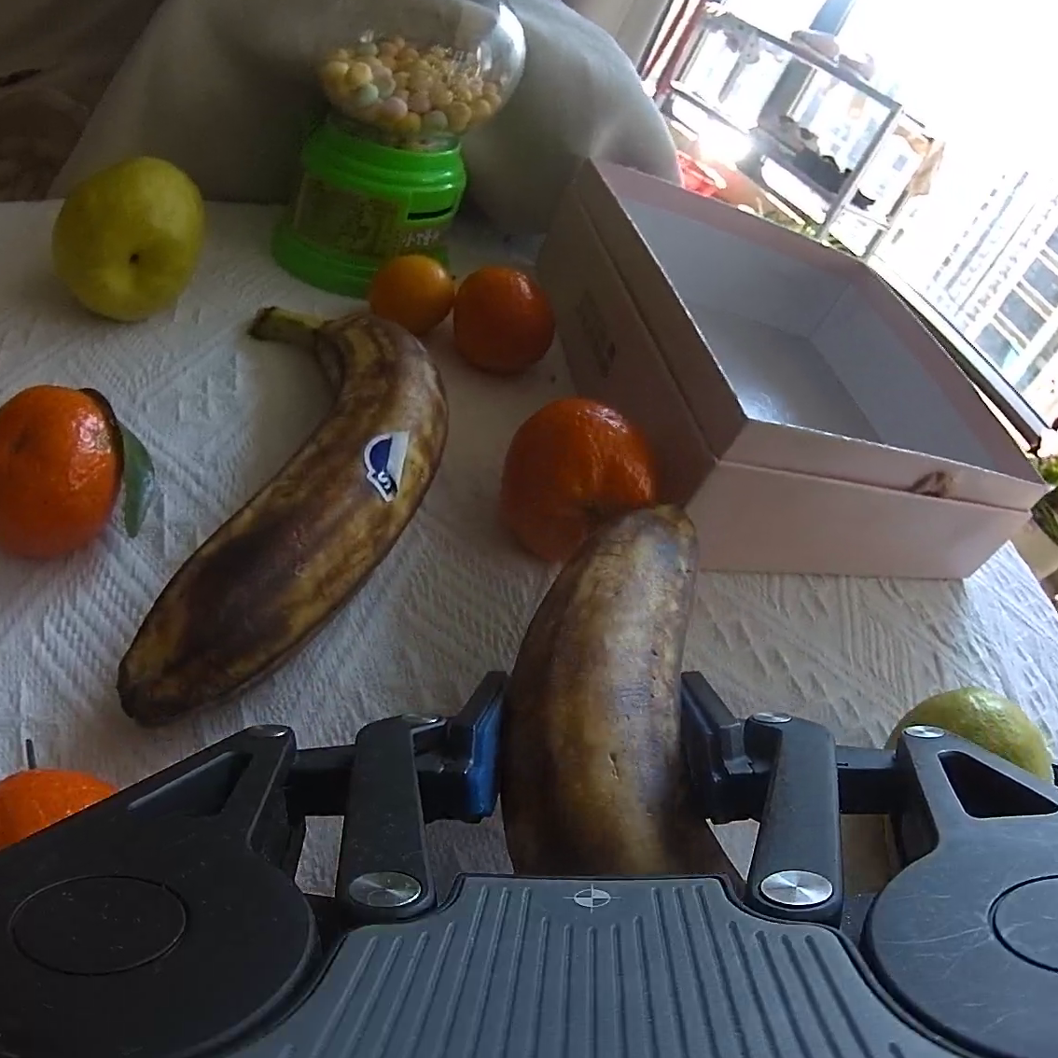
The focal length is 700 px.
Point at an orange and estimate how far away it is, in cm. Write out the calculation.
Pixel: (578, 468)
Edges: (502, 515), (638, 430)
Size in the image = sqrt((638 - 502)**2 + (515 - 430)**2) = 160 px
True size ~ 4.9 cm
Distance from the camera = focal length * true size / size in the image = 700 * 4.9 / 160 = 21.4 cm
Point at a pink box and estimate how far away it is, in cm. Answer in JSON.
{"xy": [703, 354], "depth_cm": 20.9}
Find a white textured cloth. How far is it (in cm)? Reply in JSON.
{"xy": [449, 591], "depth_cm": 19.6}
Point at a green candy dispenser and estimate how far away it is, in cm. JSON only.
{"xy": [418, 51], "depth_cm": 22.2}
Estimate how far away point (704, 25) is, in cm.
203.0
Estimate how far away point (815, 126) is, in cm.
206.7
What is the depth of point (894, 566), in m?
0.283
